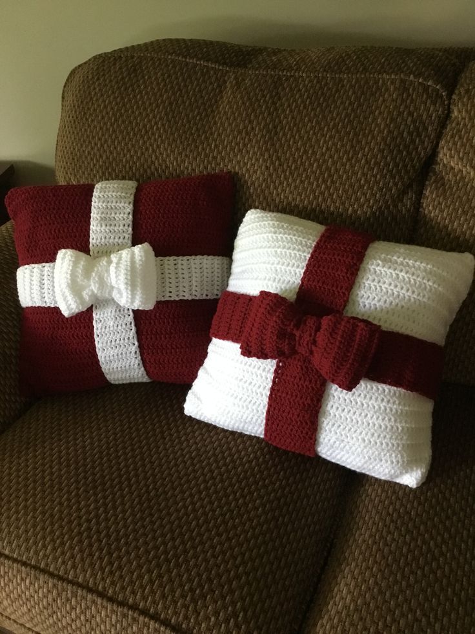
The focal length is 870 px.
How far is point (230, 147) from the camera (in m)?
1.476
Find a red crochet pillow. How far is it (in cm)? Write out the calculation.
Position in the image: (118, 280)
Edge pixels: (21, 369), (230, 175)
Apparent size = sqrt((230 - 21)**2 + (369 - 175)**2) = 285 px
Actual size ~ 47.0 cm
Distance from the camera = focal length * actual size / apparent size = 870 * 47.0 / 285 = 143.5 cm
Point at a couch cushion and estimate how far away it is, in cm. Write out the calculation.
Position in the image: (266, 124)
Edge pixels: (62, 108), (437, 137)
Apparent size = sqrt((437 - 62)**2 + (137 - 108)**2) = 376 px
Actual size ~ 63.1 cm
Distance from the camera = focal length * actual size / apparent size = 870 * 63.1 / 376 = 146.0 cm
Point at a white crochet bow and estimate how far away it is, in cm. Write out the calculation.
Position in the image: (106, 278)
Edge pixels: (54, 282), (156, 274)
Apparent size = sqrt((156 - 54)**2 + (282 - 274)**2) = 102 px
Actual size ~ 16.2 cm
Distance from the camera = focal length * actual size / apparent size = 870 * 16.2 / 102 = 138.2 cm
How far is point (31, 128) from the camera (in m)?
1.913
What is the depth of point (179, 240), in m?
1.424
